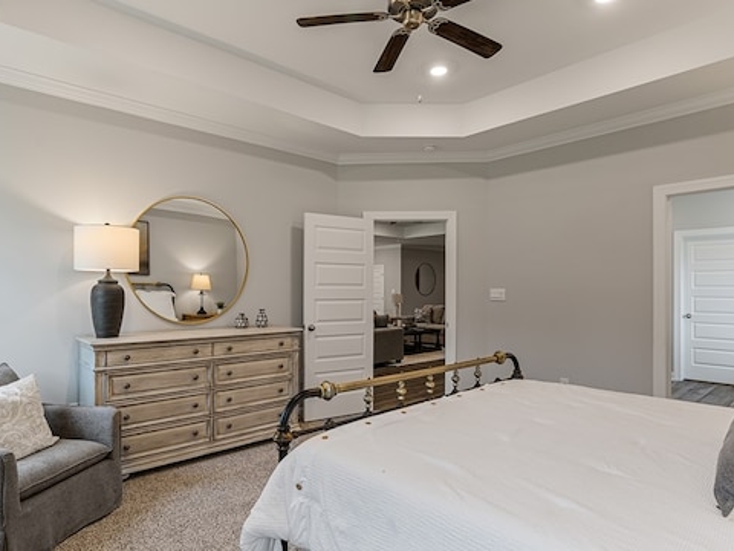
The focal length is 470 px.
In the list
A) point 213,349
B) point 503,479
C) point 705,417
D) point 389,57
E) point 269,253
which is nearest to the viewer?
point 503,479

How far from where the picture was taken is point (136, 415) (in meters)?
3.01

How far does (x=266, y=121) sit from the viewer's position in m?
3.87

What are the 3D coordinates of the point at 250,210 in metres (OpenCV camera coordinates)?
(-1.05, -0.58, 4.20)

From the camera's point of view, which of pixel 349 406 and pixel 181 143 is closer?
pixel 181 143

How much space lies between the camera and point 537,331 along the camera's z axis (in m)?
4.51

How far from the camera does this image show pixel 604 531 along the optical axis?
1131mm

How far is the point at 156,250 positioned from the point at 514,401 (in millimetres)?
2782

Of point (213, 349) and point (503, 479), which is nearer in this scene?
point (503, 479)

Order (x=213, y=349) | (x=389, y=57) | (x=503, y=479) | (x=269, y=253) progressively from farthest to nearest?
(x=269, y=253), (x=213, y=349), (x=389, y=57), (x=503, y=479)

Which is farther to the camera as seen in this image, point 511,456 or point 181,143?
point 181,143

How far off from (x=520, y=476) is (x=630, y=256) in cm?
313

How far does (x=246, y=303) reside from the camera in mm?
4176

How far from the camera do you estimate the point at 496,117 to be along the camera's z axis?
4098 mm

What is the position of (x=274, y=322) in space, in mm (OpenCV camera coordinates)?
(-868, 435, 4381)

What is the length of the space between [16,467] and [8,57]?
2349mm

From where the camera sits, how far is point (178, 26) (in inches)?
115

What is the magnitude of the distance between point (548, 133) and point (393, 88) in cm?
150

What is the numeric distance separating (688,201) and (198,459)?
6.51 metres

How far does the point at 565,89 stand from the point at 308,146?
2242 mm

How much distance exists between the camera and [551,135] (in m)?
4.36

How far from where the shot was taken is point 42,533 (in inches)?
83.3

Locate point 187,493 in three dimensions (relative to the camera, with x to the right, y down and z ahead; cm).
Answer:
(-109, 132, 281)
